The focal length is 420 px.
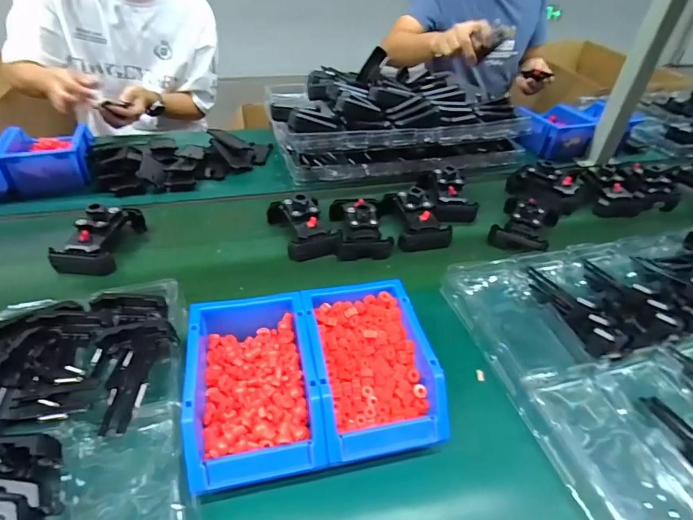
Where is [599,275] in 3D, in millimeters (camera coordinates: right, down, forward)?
(376, 23, 626)

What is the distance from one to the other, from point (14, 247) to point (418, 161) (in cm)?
80.0

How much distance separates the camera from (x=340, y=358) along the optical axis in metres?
0.470

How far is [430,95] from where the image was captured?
2.933 feet

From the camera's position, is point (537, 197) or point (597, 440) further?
point (537, 197)

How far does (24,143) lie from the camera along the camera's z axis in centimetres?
83.7

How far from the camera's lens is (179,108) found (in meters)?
1.167

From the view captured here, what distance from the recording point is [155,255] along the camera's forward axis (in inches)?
26.62

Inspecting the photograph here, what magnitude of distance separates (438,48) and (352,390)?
83.5cm

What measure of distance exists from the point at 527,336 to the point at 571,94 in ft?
4.563

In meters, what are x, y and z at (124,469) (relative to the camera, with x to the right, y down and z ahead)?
(-0.214, 0.202, 0.405)

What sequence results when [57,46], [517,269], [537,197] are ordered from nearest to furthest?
[517,269], [537,197], [57,46]

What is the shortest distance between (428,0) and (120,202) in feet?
3.542

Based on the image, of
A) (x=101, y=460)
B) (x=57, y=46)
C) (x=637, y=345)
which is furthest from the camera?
(x=57, y=46)

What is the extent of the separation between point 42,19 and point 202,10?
380 mm

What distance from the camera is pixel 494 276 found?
0.619 metres

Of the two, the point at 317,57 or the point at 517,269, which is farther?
the point at 317,57

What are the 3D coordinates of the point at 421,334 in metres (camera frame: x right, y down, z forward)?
(0.079, 0.079, 0.446)

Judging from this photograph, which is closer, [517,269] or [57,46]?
[517,269]

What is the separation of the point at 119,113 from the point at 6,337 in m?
0.647

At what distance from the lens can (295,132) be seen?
0.773 metres

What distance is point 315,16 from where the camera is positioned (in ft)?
4.753

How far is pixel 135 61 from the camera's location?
1159 millimetres
